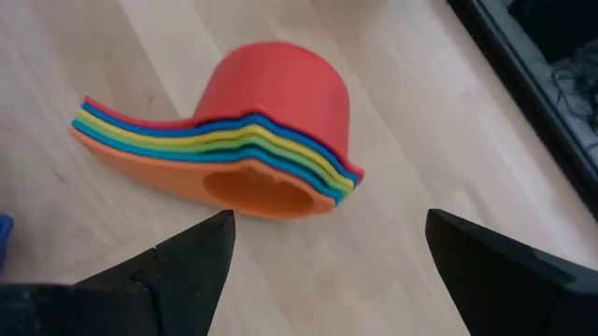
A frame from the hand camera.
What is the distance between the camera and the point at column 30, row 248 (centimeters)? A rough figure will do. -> 15 centimeters
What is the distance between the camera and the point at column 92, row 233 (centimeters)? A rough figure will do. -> 16 centimeters
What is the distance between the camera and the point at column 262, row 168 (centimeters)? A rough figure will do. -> 13 centimeters
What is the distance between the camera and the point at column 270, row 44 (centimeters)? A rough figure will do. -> 14 centimeters
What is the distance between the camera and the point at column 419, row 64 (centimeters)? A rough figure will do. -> 28 centimeters
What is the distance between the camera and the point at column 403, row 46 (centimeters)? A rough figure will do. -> 28 centimeters
